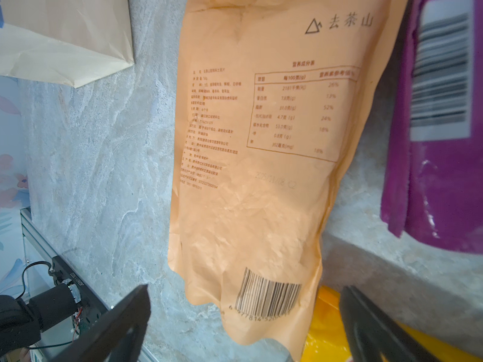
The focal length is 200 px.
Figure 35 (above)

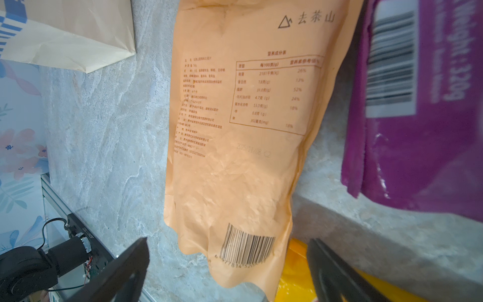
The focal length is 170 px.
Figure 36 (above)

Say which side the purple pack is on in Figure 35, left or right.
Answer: right
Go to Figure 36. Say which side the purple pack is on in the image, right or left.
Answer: right
